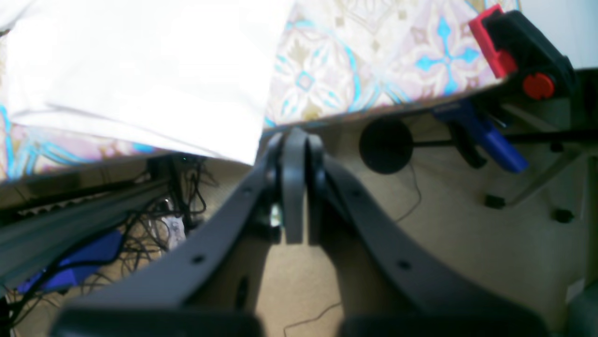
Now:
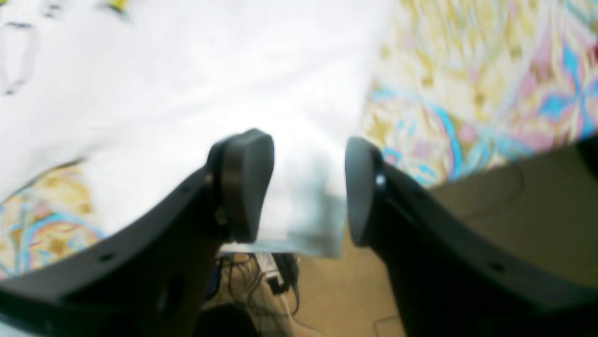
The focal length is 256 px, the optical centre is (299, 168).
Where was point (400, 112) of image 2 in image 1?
[316, 42]
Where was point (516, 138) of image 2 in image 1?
[399, 82]
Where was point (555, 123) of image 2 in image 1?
[424, 77]
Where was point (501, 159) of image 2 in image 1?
[386, 97]
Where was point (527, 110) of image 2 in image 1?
[406, 62]
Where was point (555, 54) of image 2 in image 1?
[431, 22]
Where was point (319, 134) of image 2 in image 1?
[245, 45]
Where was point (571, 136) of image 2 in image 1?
[435, 89]
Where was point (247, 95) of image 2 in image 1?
out of view
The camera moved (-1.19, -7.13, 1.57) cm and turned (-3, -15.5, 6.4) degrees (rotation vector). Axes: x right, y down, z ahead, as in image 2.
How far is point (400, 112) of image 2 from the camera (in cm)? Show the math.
In image 1: (316, 42)
Lens distortion: small
Without the rotation = (316, 42) rotated by (3, 15.5, -6.4) degrees = (374, 13)
Shift in y = 13 - 112 = -99 px
Pixels from centre = 13 - 168 = -155 px
Depth = (focal length * move down - pixels from centre * move ahead) / shift = (256 * (-7.13) - (-155) * 1.57) / (-99) = (-1825.28 - (-243.35)) / (-99) = -1581.93 / (-99) = 16.0 cm
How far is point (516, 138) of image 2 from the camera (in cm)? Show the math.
In image 1: (399, 82)
Lens distortion: small
Without the rotation = (399, 82) rotated by (3, 15.5, -6.4) degrees = (480, 35)
Shift in y = 35 - 138 = -103 px
Pixels from centre = 35 - 168 = -133 px
Depth = (focal length * move down - pixels from centre * move ahead) / shift = (256 * (-7.13) - (-133) * 1.57) / (-103) = (-1825.28 - (-208.81)) / (-103) = -1616.47 / (-103) = 15.7 cm
